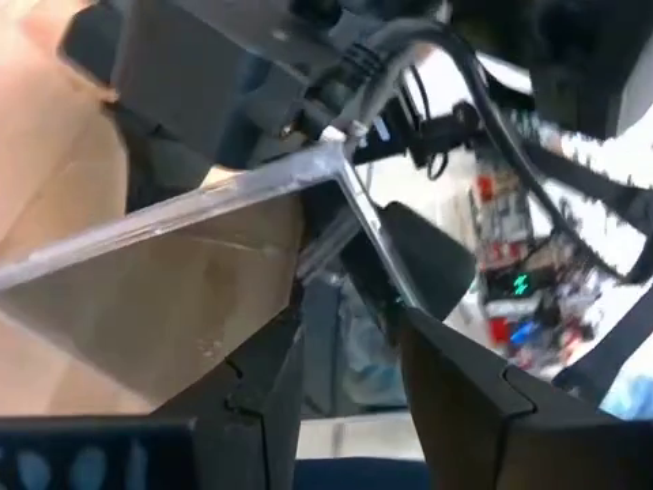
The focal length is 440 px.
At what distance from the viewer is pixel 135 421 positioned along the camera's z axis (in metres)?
0.036

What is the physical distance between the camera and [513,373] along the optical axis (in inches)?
2.82

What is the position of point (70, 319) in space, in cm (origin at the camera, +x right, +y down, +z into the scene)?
(-10.5, 3.0, 17.6)

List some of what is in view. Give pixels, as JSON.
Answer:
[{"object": "case", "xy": [381, 289]}]

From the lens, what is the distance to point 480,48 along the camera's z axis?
14.9 centimetres

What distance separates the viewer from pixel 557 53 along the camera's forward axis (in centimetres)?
12.9

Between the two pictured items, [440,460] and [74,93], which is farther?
[74,93]

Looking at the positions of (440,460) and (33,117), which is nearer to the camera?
(440,460)

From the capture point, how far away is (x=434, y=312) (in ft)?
0.493

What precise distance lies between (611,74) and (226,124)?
0.104 m

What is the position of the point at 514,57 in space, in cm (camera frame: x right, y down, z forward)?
(6.0, -6.0, 14.2)

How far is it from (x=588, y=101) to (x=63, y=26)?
216mm

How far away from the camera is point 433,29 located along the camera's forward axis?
0.149 m

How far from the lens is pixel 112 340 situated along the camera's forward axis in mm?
191

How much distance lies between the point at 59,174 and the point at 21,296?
5.4 centimetres

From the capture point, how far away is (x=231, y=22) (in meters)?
0.105

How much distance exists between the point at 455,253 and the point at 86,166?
0.537 ft

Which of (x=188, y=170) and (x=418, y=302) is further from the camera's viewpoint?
(x=188, y=170)
